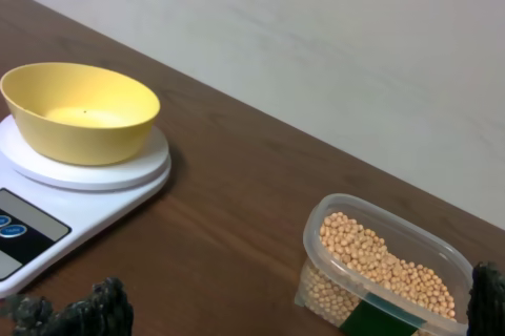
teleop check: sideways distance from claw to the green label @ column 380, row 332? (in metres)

right 0.069

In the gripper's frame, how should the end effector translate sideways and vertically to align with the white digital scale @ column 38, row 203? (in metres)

left 0.197 / down 0.049

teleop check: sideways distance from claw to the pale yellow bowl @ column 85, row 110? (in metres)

left 0.209

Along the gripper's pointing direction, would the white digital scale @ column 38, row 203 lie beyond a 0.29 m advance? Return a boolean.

false

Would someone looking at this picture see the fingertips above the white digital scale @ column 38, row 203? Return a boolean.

false

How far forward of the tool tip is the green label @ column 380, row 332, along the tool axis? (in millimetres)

124

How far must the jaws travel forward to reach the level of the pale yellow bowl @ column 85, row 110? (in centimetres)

26.8

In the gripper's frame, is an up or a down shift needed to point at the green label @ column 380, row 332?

down

